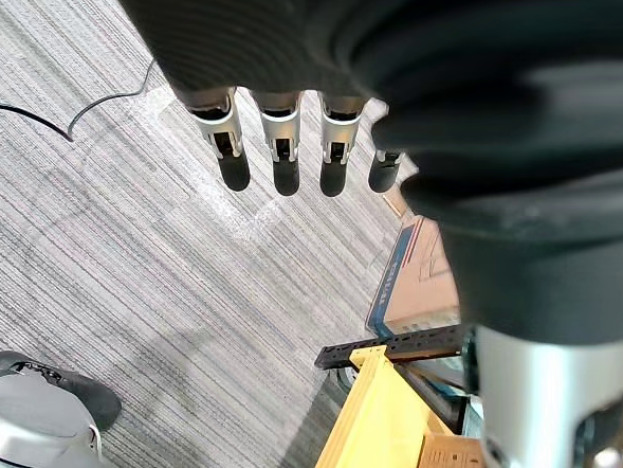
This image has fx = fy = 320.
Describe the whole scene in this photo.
A robot hand with dark fingertips and silvery joints hangs over a grey striped carpet, with a black ribbed sleeve-like part filling the upper right. Along the lower right are a cardboard box, a black bar with holes and a bright yellow object. A thin black cable lies on the carpet at the upper left, and a white and dark grey object is partly visible at the lower left.
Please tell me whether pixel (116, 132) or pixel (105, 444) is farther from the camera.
pixel (116, 132)
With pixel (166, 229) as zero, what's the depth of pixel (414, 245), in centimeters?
approx. 33.4 centimetres
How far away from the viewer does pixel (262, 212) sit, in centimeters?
approx. 79.0 centimetres
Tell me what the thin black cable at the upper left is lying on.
The cable is lying on the carpet.
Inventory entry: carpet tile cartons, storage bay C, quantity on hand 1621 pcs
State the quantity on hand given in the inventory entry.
1621 pcs
